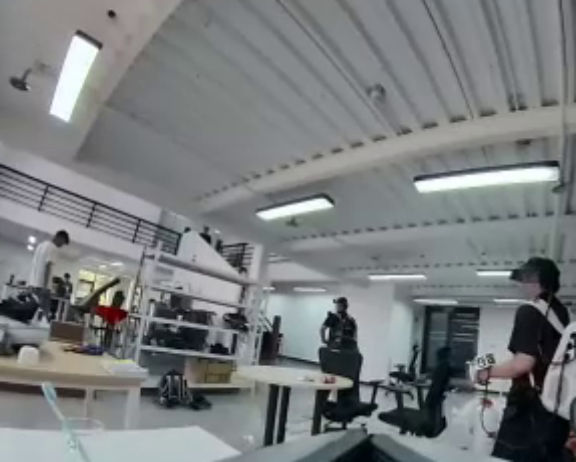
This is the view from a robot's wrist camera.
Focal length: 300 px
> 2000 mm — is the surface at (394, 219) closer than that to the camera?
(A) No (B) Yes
A
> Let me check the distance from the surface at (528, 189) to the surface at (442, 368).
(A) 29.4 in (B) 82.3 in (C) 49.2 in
B
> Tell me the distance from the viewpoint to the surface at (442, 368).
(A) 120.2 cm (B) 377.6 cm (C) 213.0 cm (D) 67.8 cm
C
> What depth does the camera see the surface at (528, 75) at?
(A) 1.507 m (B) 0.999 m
A
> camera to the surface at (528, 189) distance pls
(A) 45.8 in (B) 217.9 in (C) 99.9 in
C
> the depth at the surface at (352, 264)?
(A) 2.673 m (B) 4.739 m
B
